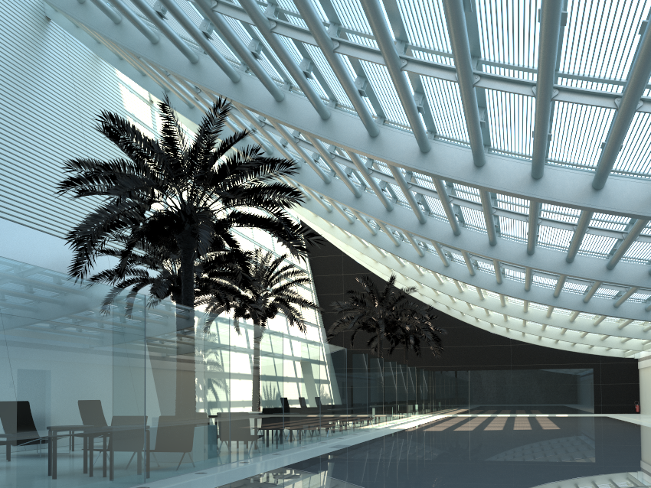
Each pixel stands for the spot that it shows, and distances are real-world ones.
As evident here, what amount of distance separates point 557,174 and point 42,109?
50.9 feet

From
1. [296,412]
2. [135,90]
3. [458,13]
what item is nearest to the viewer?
[458,13]

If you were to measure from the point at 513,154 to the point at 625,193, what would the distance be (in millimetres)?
1885

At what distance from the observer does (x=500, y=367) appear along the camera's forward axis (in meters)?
40.0

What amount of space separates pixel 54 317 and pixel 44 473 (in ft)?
5.70

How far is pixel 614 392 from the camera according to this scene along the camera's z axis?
1493 inches

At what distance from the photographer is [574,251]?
15.2 metres

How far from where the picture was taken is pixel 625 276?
16086 millimetres

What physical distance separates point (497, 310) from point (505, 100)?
2014 cm

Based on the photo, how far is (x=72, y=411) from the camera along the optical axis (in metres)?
7.66

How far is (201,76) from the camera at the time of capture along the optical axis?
43.7ft

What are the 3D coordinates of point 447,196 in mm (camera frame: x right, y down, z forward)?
(2566, -958, 14382)

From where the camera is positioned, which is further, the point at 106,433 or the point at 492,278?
the point at 492,278

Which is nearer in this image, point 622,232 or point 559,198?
point 559,198

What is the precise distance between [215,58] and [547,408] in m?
31.9

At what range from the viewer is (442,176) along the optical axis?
11.6 metres

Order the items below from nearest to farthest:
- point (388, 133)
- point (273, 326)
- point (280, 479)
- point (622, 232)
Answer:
point (280, 479), point (388, 133), point (622, 232), point (273, 326)

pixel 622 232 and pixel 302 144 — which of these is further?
pixel 302 144

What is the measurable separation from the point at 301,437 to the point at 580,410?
88.2 ft

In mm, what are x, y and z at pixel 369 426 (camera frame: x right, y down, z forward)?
(1525, 6284, 22479)

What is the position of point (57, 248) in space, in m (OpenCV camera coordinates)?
(-7.37, 0.16, 18.89)

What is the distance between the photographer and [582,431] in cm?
2083

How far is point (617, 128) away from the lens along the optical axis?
8.51 metres
